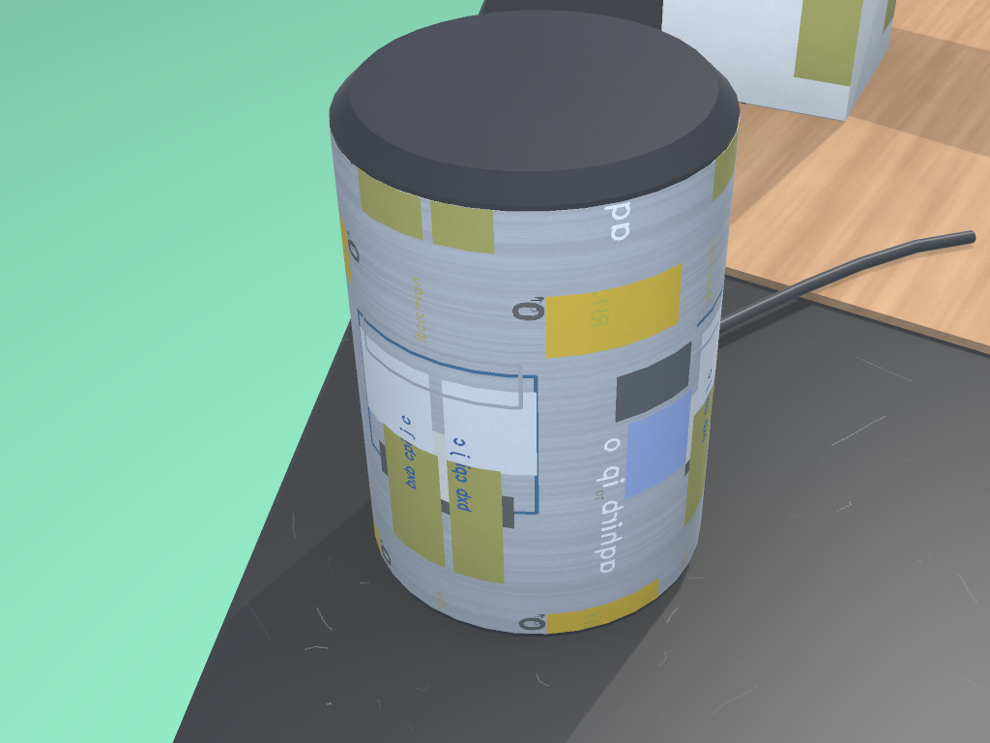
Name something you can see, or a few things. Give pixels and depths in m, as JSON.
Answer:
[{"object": "can", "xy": [536, 309], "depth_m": 0.221}]

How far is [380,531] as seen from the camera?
0.931ft

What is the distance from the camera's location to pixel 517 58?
0.244m

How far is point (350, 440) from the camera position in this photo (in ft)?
1.078

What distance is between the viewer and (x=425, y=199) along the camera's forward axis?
214mm

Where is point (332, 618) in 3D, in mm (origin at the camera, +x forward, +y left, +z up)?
(282, 35, -53)

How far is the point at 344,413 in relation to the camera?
1.106ft

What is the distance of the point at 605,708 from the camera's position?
261 millimetres

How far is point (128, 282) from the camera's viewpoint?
148.5 centimetres

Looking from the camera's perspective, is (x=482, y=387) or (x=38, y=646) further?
(x=38, y=646)

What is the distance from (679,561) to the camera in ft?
0.915

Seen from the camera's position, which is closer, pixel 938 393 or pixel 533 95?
pixel 533 95

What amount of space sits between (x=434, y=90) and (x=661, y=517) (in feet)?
0.312

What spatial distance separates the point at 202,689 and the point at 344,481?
66 mm

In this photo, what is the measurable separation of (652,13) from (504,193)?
35.4 cm

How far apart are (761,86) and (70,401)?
1.009 m

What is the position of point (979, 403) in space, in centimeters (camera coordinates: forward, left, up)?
(33.4, -12.3, -0.8)
